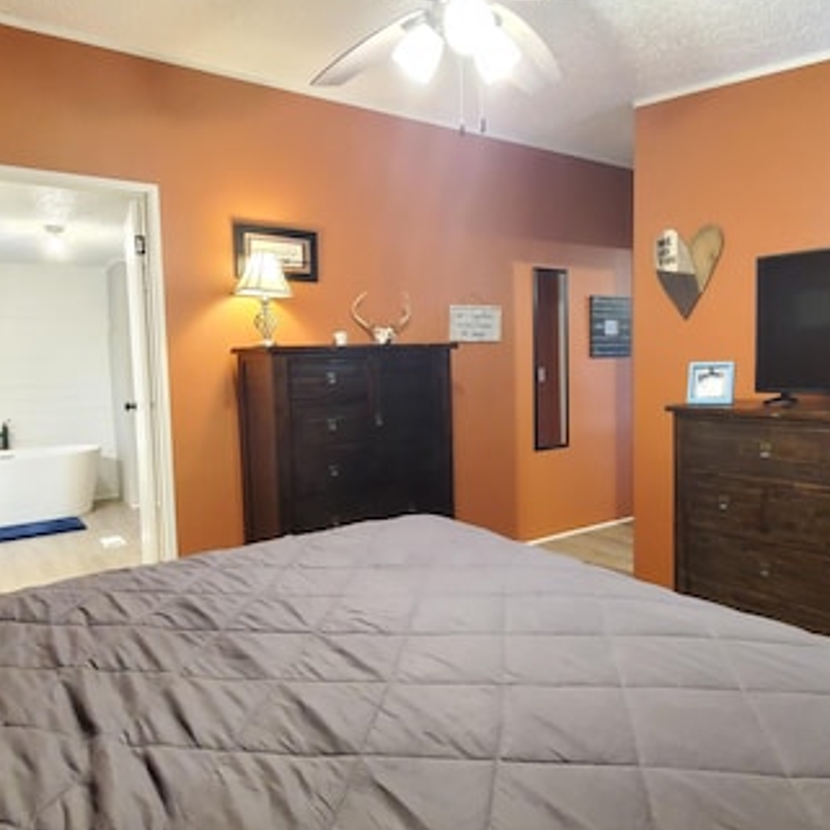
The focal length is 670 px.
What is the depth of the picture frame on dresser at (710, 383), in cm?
308.2
